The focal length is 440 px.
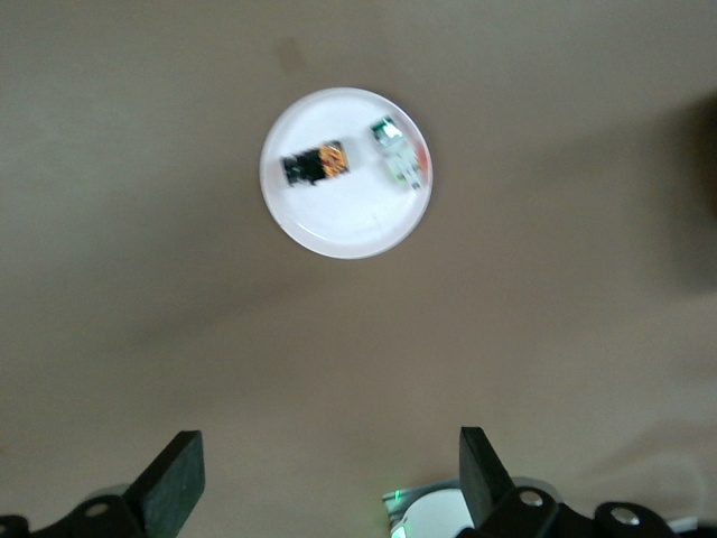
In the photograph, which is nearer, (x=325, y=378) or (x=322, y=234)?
(x=322, y=234)

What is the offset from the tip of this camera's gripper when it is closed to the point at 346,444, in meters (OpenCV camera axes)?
(-0.012, 0.192, 0.483)

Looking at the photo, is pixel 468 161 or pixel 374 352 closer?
pixel 468 161

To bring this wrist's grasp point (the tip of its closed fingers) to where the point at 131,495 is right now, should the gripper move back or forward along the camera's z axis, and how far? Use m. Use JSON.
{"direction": "back", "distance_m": 0.051}

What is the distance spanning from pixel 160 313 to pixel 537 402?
53.4 centimetres

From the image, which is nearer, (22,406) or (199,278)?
(199,278)

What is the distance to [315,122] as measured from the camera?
46.2 cm

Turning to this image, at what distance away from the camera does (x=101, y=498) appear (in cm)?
10.5

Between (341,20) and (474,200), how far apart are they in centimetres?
23.7

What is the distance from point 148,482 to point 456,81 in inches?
17.78

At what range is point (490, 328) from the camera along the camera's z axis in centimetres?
57.5

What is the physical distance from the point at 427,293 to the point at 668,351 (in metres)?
0.36

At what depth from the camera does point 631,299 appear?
0.56 meters

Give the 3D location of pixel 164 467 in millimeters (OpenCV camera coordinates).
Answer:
(-56, 55, 123)

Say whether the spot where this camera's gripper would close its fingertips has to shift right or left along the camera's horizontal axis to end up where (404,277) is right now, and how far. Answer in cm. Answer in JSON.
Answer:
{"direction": "right", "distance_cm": 6.4}

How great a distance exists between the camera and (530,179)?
1.629ft

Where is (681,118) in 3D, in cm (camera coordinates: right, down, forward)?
(35.3, -17.2, 47.5)

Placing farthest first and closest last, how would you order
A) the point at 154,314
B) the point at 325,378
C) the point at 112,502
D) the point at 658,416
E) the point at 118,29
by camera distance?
the point at 658,416 > the point at 325,378 > the point at 154,314 > the point at 118,29 > the point at 112,502

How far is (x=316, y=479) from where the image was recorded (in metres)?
0.67

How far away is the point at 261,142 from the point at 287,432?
407 mm

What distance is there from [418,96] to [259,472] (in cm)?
57.6

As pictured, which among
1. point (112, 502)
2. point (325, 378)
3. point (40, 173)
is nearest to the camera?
point (112, 502)

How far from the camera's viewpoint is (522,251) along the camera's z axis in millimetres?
532

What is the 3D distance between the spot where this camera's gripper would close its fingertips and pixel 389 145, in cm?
35.0

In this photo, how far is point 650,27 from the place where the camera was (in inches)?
17.25

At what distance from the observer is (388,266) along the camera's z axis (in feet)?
1.75

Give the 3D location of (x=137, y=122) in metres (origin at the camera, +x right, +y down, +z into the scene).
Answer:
(-0.239, -0.161, 0.458)
